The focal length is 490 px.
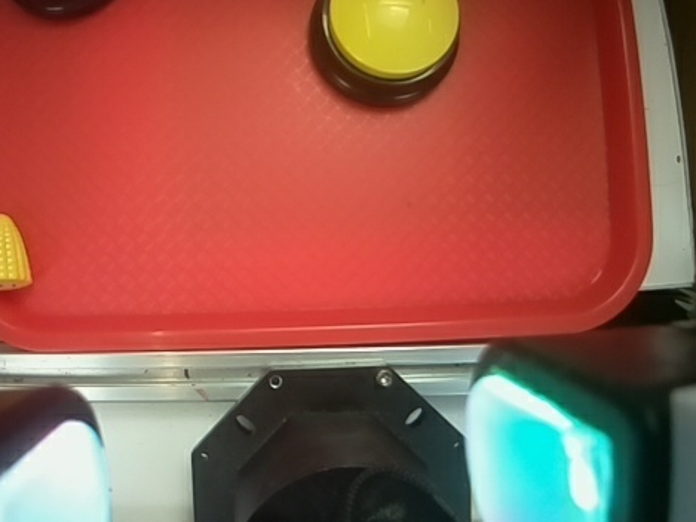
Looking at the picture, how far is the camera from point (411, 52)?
293mm

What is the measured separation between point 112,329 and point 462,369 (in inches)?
8.88

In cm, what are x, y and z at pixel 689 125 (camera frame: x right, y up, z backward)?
(25.2, 9.9, -36.5)

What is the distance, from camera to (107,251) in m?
0.302

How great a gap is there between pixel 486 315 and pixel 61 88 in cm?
31.6

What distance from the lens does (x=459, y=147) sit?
0.334 meters

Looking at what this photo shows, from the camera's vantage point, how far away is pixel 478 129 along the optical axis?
336mm

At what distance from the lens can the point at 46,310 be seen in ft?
0.967

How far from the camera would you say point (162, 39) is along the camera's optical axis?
0.308m

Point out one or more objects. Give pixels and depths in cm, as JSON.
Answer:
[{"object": "corn cob", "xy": [2, 254], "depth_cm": 27.5}]

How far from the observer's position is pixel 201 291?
0.310m

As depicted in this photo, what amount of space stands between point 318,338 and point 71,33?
0.858ft

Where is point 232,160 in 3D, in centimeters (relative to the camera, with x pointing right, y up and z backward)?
(-7.5, 6.6, -31.4)

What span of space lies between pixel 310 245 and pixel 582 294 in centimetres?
18.4

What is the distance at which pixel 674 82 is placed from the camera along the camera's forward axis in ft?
1.200
